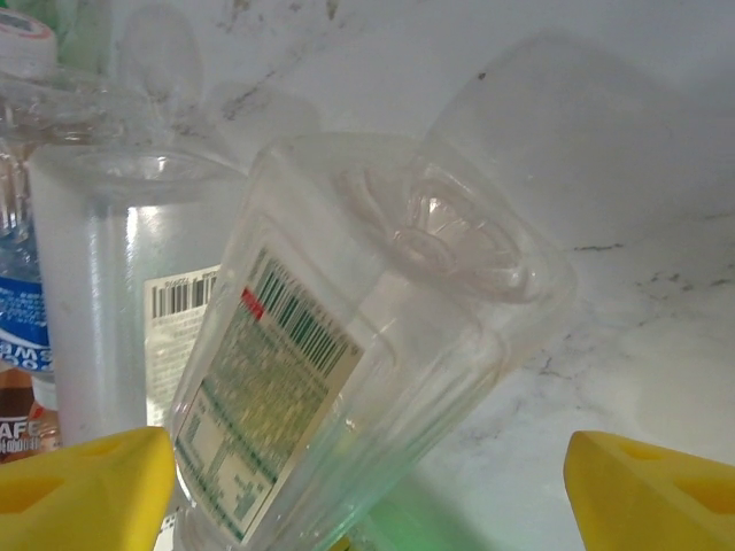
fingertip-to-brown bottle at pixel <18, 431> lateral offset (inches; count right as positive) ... -8.1
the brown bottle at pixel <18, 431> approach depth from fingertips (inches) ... 5.1
